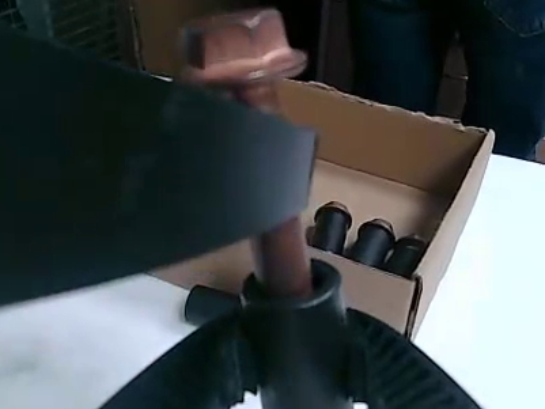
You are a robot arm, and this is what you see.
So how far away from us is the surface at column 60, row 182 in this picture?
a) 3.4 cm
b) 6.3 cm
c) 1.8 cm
b
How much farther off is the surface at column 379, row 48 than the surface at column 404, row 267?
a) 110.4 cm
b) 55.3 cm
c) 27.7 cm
b
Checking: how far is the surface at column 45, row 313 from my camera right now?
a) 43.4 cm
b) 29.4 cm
b
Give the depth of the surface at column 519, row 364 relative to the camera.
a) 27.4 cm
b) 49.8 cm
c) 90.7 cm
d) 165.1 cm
a
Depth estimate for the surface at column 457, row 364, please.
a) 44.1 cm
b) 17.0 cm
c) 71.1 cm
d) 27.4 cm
d
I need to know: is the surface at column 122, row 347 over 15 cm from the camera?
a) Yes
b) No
a
